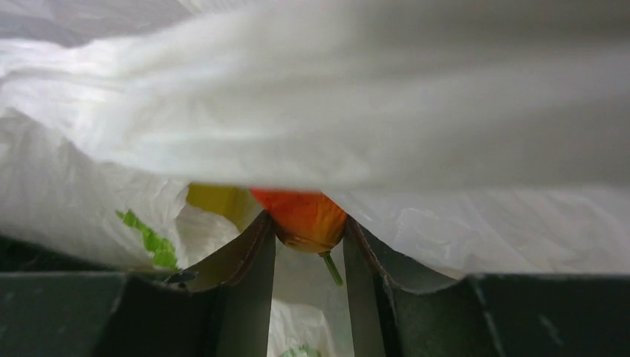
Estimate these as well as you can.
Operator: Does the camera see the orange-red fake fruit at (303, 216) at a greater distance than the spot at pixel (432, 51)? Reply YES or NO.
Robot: NO
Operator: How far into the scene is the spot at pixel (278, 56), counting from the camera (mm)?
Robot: 197 millimeters
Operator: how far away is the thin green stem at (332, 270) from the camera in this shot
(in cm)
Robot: 19 centimeters
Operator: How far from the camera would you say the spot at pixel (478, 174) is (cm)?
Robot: 19 centimeters
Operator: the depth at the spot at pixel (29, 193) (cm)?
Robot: 21 centimeters
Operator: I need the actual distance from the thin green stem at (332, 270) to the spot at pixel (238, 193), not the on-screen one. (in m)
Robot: 0.07 meters
